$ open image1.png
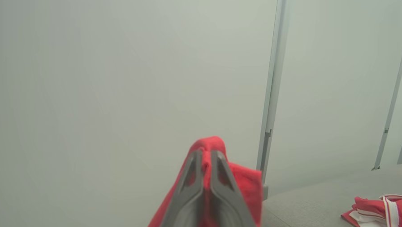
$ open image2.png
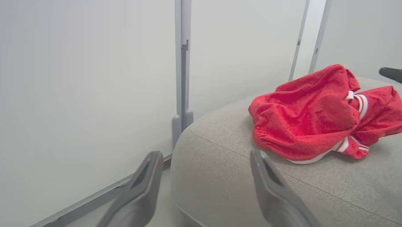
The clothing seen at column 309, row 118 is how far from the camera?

390 millimeters.

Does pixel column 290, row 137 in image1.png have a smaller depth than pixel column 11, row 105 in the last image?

No.

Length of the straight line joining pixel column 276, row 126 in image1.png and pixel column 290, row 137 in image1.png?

115 millimeters.

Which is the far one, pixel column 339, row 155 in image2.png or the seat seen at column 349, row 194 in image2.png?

Pixel column 339, row 155 in image2.png.

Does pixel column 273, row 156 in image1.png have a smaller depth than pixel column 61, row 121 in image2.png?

No.

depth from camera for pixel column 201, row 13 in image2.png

825 millimeters.

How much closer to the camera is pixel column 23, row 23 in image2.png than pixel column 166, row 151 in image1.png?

279 millimeters.

